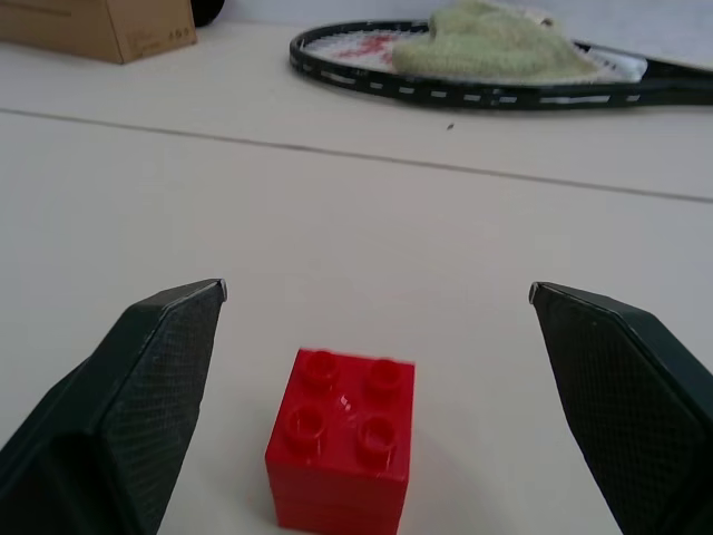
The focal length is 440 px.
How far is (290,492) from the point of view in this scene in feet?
0.338

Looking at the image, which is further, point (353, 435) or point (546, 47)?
point (546, 47)

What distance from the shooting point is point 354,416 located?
104mm

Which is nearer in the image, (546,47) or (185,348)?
(185,348)

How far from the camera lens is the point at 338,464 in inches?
3.75

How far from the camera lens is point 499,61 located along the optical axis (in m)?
0.374

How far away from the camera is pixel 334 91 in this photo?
39.9cm

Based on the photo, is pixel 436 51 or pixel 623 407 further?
pixel 436 51

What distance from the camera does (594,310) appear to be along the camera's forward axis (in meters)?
0.076

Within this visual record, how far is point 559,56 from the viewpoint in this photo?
0.411 meters

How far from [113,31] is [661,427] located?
21.25 inches

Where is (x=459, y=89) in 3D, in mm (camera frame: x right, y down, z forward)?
(85, -139, 351)

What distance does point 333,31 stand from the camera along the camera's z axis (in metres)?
0.532

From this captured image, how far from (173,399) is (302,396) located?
41 mm

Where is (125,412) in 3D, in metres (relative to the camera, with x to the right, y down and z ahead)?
(-0.030, 0.020, 0.058)

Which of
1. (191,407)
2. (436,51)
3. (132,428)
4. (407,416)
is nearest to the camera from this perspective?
(132,428)

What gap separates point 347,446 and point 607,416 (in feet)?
0.175

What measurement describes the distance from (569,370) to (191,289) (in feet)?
0.248

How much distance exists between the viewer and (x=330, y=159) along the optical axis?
0.939ft

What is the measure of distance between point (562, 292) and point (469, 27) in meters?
0.437

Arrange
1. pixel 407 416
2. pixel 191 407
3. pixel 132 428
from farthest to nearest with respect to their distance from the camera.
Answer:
pixel 407 416 → pixel 191 407 → pixel 132 428

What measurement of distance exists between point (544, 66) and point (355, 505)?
1.365 ft

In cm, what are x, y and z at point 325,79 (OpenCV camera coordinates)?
(-2.5, -16.6, 39.7)
